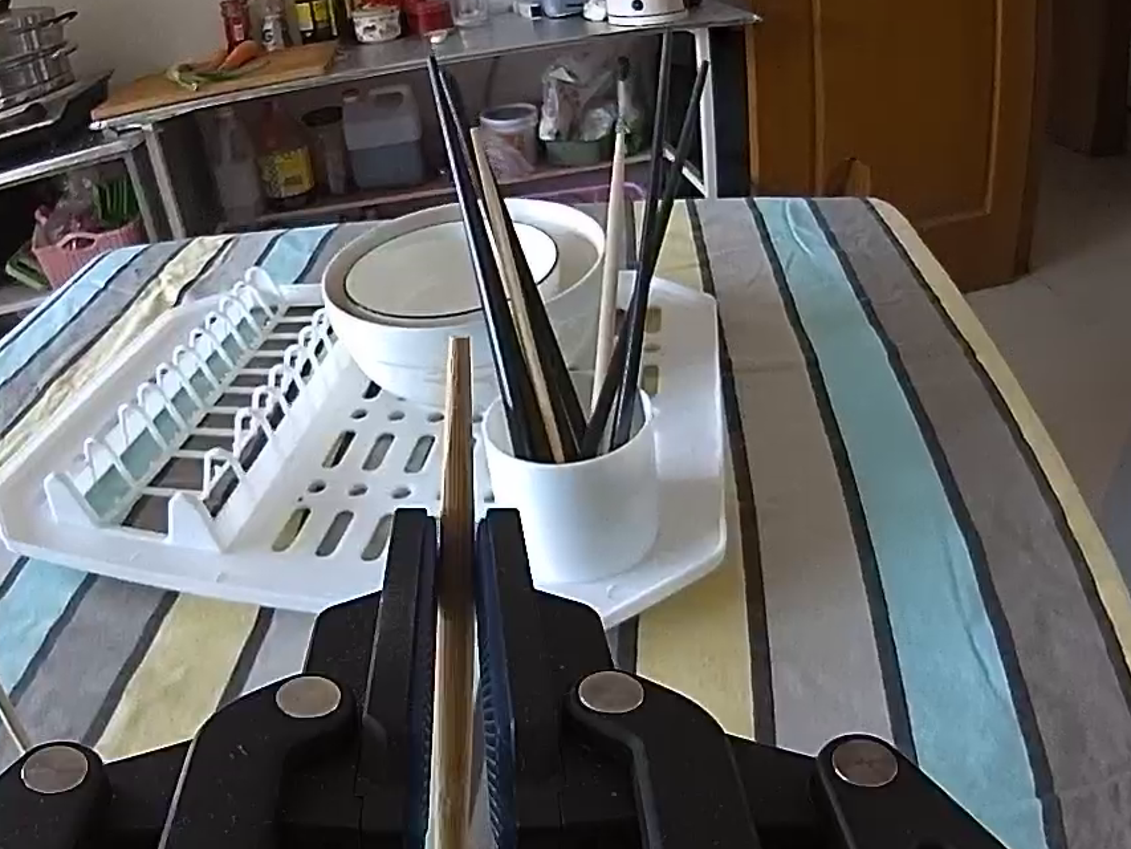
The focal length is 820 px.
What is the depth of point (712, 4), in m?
1.435
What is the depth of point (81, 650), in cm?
32.7
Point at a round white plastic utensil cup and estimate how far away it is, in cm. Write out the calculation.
Position in the image: (588, 519)
Edges: (494, 496), (658, 484)
Apparent span = √((658 - 494)² + (496 - 484)²) = 164 px
Real span ≈ 6.5 cm
Distance from the camera = focal length · real span / apparent span = 820 · 6.5 / 164 = 32.5 cm
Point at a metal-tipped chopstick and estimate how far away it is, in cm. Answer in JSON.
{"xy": [521, 411], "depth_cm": 33.4}
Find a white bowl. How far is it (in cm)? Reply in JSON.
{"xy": [403, 352], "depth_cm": 39.2}
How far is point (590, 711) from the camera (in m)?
0.077
